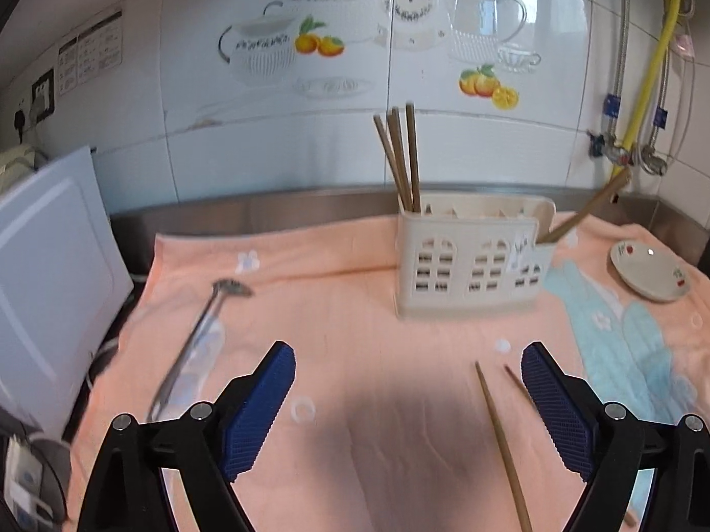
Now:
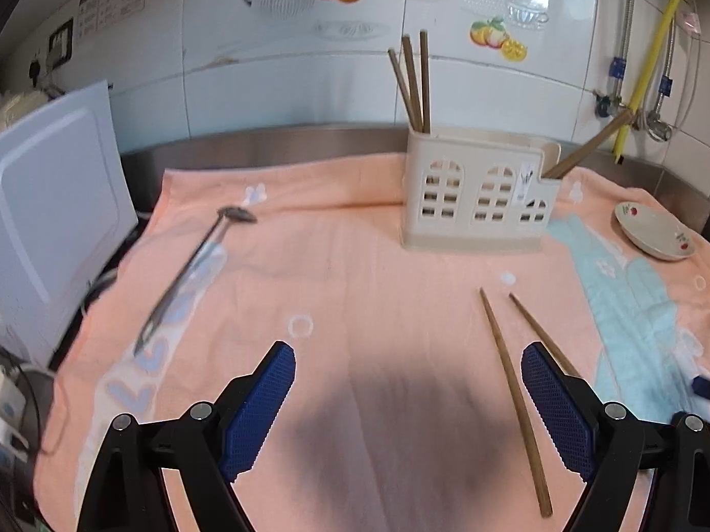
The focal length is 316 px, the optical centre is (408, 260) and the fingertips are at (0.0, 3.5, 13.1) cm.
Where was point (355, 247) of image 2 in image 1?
[351, 320]
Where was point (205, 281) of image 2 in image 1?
[207, 362]
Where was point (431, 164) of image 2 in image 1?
[423, 242]
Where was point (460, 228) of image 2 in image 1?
[454, 300]
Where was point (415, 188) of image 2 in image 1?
[407, 265]
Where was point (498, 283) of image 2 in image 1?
[493, 352]
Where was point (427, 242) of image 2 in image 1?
[422, 314]
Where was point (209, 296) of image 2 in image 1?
[212, 380]
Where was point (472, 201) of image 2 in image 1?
[465, 274]
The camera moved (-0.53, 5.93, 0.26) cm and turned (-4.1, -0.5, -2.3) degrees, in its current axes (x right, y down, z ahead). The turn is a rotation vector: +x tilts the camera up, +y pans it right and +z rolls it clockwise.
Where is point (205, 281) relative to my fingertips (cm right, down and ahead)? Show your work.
Match in image 1: (207, 362)
Lens distortion: too large to triangulate
Estimated depth ≈ 28.7 cm
Right of the camera ≈ -21.7 cm
Down from the camera ≈ 2.3 cm
Offset = (right, down, depth) - fingertips = (-21.7, 2.3, 28.7) - (0.0, 3.5, 13.1) = (-21.7, -1.2, 15.6) cm
Between the fingers? no
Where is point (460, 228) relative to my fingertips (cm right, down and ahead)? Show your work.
Match in image 1: (454, 300)
Lens distortion: small
Corrected for the turn = (454, 300) rotated by (4.1, 0.5, 2.3) degrees = (455, 279)
Parallax in y = 279 - 228 = 51 px
Pixels from centre = 279 - 260 = 19 px
Depth = (focal length * move down - pixels from centre * move ahead) / parallax = (316 * 5.93 - 19 * 0.26) / 51 = (1873.88 - 4.94) / 51 = 1868.94 / 51 = 36.6 cm
Right of the camera = (x - centre x) * depth / focal length = (460 - 408) * 36.6 / 316 = 6.0 cm
Down from the camera = (y - centre y) * depth / focal length = (228 - 260) * 36.6 / 316 = -3.7 cm
Offset = (right, down, depth) - fingertips = (6.0, -3.7, 36.6) - (0.0, 3.5, 13.1) = (6.0, -7.2, 23.5) cm
Between the fingers? no
